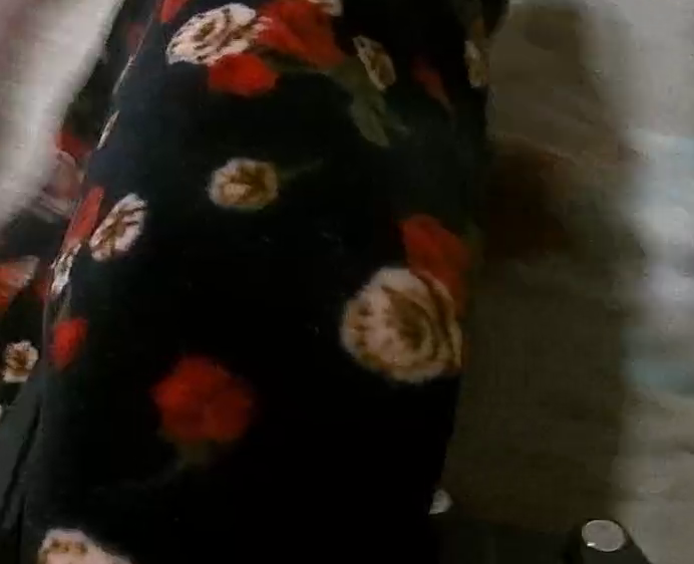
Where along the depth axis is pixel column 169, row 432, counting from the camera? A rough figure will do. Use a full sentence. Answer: The distance from the camera to pixel column 169, row 432 comes out to 0.06 m.
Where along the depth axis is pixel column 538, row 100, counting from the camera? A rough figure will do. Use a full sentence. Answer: The distance from the camera to pixel column 538, row 100 comes out to 0.21 m.
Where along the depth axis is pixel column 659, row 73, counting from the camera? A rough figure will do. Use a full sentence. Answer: The distance from the camera to pixel column 659, row 73 comes out to 0.18 m.
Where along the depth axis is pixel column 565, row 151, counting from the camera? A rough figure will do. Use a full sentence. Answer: The distance from the camera to pixel column 565, row 151 comes out to 0.20 m.
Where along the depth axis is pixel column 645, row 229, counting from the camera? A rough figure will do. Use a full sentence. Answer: The distance from the camera to pixel column 645, row 229 comes out to 0.17 m.
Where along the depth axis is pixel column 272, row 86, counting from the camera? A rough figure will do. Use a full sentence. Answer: The distance from the camera to pixel column 272, row 86 comes out to 0.08 m.
